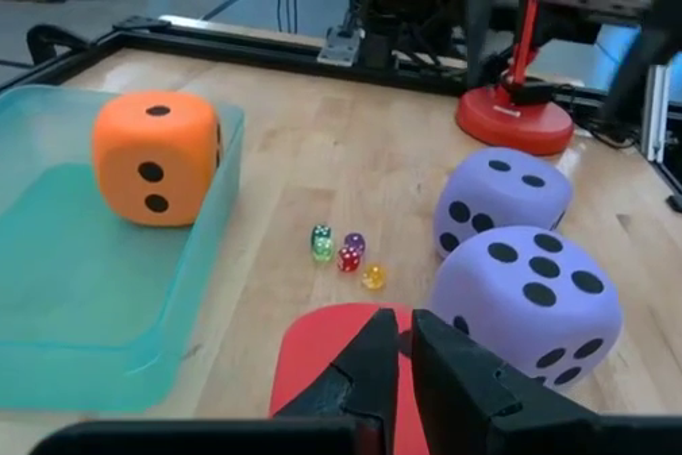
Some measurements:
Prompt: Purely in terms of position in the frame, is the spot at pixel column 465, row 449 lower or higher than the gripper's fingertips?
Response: lower

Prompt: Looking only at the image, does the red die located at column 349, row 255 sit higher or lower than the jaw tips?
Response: higher

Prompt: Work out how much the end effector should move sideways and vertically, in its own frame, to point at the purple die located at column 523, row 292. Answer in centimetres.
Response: right 7.2, down 4.3

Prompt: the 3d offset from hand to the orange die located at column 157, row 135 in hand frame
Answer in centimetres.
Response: left 15.0, up 2.6, forward 20.7

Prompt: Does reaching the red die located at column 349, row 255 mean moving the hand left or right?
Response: left

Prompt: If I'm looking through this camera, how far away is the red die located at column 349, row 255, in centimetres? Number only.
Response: 33.1

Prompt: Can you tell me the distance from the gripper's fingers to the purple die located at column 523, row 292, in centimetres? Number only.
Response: 13.5

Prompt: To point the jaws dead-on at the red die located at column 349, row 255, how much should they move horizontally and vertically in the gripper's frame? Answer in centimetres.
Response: left 2.1, down 6.4

